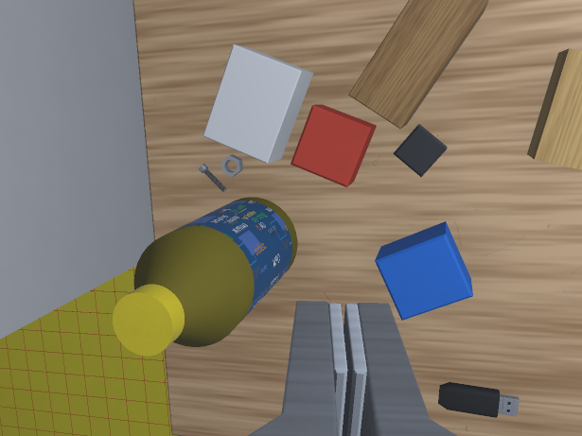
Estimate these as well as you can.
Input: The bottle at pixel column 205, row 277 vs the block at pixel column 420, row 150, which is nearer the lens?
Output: The bottle
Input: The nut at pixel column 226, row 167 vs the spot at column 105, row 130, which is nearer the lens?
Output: The nut at pixel column 226, row 167
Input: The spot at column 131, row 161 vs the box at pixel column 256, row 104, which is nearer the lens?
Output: The box at pixel column 256, row 104
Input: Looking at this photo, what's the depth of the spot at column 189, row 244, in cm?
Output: 30.2 centimeters
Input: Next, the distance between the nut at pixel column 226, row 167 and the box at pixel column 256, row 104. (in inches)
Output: 2.5 inches
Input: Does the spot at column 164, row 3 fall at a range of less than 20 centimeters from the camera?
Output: No
